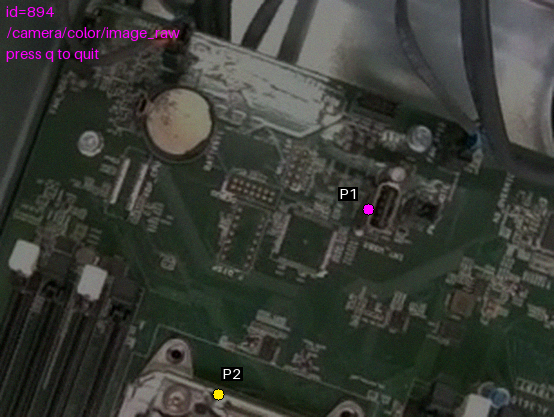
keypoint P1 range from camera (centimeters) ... 22
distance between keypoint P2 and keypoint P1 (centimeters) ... 7
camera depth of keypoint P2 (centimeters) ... 21
